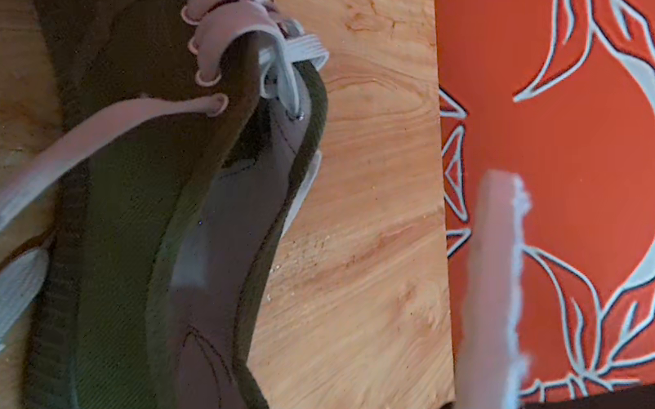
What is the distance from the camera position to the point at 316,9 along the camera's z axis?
37.6cm

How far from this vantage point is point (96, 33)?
0.639 ft

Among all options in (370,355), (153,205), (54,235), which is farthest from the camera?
(370,355)

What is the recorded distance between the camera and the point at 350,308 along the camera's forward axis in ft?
1.386

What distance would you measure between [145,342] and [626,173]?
52.2 cm

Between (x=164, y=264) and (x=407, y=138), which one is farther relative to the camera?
(x=407, y=138)

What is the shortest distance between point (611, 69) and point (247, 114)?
1.640ft

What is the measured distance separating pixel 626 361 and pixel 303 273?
16.88 inches

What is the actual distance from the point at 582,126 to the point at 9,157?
1.709 ft

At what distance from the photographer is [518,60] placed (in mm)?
592

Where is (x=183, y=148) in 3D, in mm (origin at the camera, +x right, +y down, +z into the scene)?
(-41, -17, 181)

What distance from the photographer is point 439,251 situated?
1.885 feet

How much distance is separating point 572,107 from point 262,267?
45.5 centimetres

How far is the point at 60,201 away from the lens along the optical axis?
237 millimetres

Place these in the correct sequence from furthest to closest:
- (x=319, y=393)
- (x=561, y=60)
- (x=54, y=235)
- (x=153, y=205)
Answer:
(x=561, y=60), (x=319, y=393), (x=54, y=235), (x=153, y=205)

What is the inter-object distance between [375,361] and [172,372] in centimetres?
27.7

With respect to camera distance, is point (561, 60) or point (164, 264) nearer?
point (164, 264)

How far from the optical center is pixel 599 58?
54.2cm

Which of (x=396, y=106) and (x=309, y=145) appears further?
(x=396, y=106)

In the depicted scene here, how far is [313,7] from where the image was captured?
37.4cm

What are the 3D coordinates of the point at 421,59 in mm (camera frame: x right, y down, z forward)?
(93, -135, 527)

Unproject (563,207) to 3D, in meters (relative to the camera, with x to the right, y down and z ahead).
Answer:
(0.271, 0.005, 0.591)

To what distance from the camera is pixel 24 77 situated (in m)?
0.226
